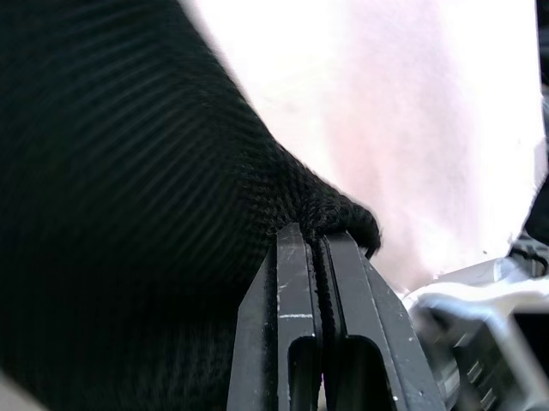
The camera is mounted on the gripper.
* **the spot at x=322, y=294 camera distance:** 6.7 cm
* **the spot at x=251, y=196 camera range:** 9.6 cm
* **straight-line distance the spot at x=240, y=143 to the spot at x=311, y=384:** 6.6 cm
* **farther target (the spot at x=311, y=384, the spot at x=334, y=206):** the spot at x=334, y=206
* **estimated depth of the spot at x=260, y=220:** 9.6 cm
